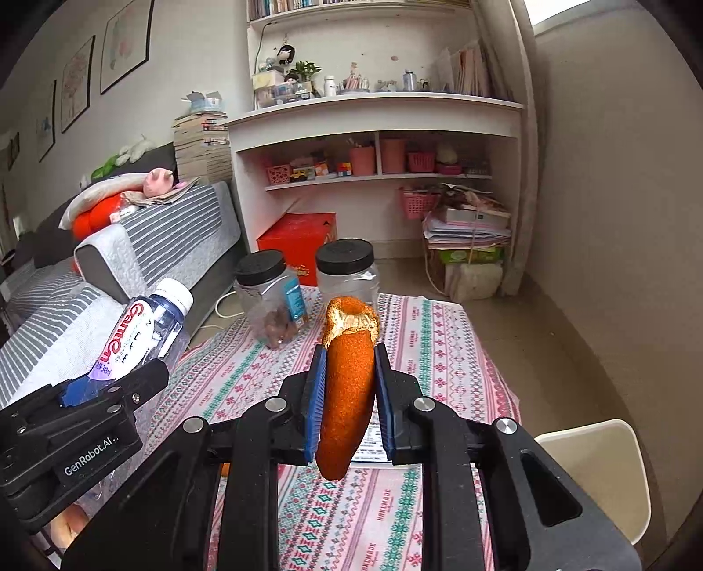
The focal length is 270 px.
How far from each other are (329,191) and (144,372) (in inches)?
47.94

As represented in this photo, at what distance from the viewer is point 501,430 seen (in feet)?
0.21

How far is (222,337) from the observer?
1.778ft

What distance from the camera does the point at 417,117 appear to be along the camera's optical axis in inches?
27.20

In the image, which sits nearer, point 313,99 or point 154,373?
point 154,373

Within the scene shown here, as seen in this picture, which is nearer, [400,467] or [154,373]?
[154,373]

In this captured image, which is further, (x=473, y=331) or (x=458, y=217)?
(x=458, y=217)

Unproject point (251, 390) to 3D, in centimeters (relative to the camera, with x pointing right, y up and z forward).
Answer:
(-16.5, -16.8, 39.8)

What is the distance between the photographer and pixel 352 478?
26.7cm

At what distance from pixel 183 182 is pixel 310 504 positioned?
109.4 cm

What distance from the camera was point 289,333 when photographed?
0.49m

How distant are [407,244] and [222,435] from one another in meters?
1.32

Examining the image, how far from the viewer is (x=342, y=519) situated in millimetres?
219

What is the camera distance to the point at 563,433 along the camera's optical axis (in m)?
0.25

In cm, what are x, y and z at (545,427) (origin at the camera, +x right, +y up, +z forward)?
(49.2, -35.7, 48.9)

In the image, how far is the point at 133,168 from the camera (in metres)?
0.91

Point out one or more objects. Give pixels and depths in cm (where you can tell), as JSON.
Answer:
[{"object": "small printed packet", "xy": [374, 444], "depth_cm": 29.0}, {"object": "patterned tablecloth", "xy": [440, 352], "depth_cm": 42.6}, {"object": "white bin", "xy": [606, 470]}]

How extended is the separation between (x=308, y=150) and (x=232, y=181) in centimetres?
40.6
